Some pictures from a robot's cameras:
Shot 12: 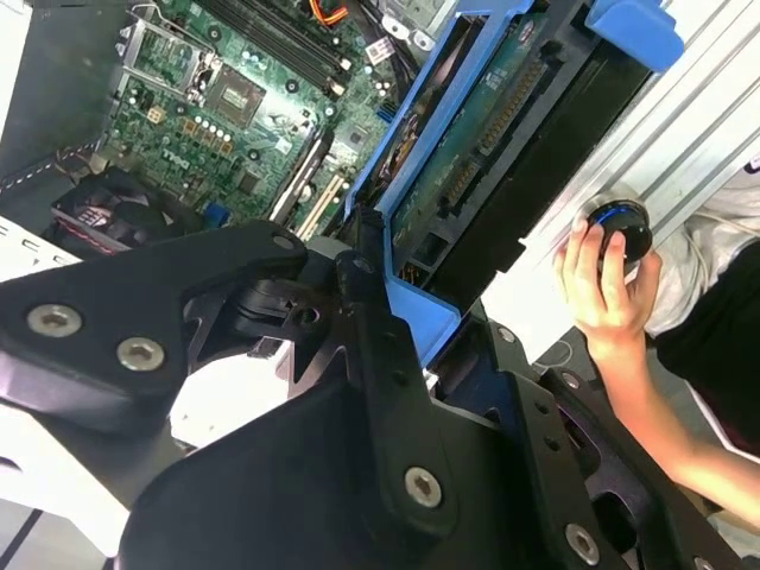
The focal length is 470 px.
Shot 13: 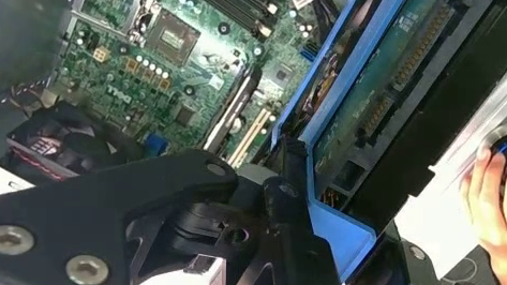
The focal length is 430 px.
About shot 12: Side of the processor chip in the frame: left.
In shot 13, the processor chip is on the left.
